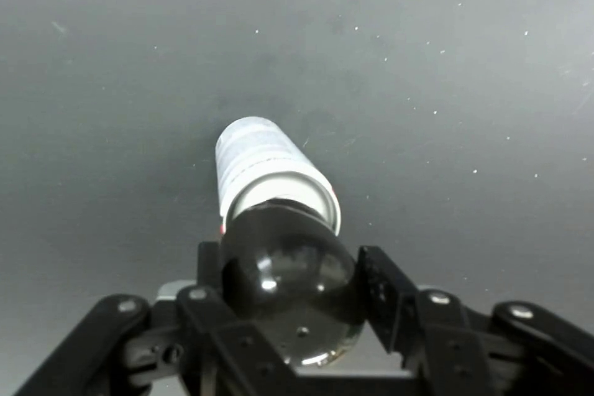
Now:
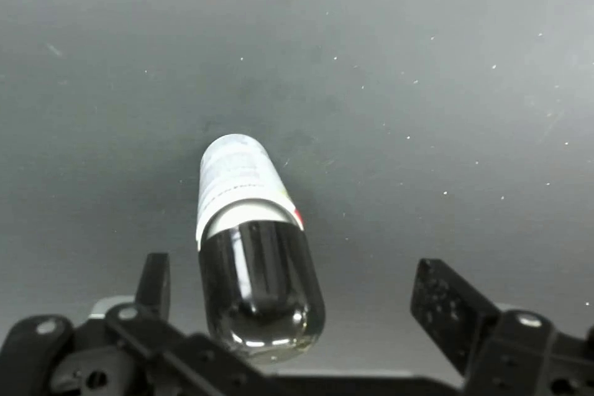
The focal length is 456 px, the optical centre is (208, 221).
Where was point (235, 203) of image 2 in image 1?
[265, 176]
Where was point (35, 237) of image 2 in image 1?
[41, 230]
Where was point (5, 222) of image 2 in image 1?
[10, 215]
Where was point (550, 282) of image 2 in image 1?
[586, 264]
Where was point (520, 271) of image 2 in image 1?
[555, 254]
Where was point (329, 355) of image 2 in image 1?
[353, 349]
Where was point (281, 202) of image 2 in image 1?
[314, 176]
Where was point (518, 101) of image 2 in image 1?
[551, 70]
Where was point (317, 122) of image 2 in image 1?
[337, 98]
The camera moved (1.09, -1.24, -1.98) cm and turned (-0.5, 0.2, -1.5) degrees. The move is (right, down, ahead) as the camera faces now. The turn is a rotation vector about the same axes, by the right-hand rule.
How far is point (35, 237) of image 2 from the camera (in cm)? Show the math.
In image 1: (41, 230)
Lens distortion: small
Corrected for the turn = (41, 230) rotated by (0.5, -0.2, 1.5) degrees = (39, 222)
Parallax in y = 222 − 237 = -15 px
Pixels from centre = 222 − 221 = 1 px
Depth = (focal length × move down − pixels from centre × move ahead) / parallax = (456 × (-1.24) − 1 × (-1.98)) / (-15) = (-565.44 − (-1.98)) / (-15) = -563.46 / (-15) = 37.6 cm
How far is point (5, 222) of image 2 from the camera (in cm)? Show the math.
In image 1: (10, 215)
Lens distortion: small
Corrected for the turn = (10, 215) rotated by (0.5, -0.2, 1.5) degrees = (8, 206)
Parallax in y = 206 − 222 = -16 px
Pixels from centre = 206 − 221 = -15 px
Depth = (focal length × move down − pixels from centre × move ahead) / parallax = (456 × (-1.24) − (-15) × (-1.98)) / (-16) = (-565.44 − 29.7) / (-16) = -595.14 / (-16) = 37.2 cm
